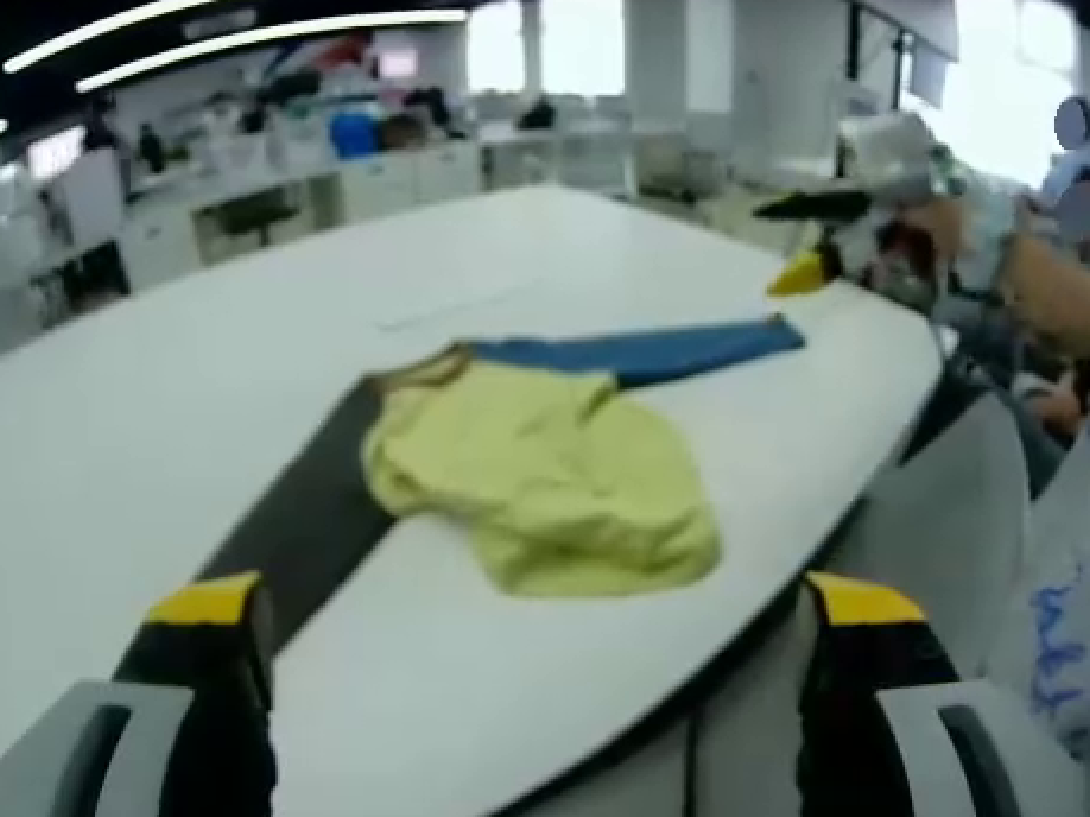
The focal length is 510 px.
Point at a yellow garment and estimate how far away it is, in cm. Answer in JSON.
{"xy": [575, 492], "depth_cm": 40.6}
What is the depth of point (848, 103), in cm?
79.5
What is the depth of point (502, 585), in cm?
34.3
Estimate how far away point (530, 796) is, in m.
0.21
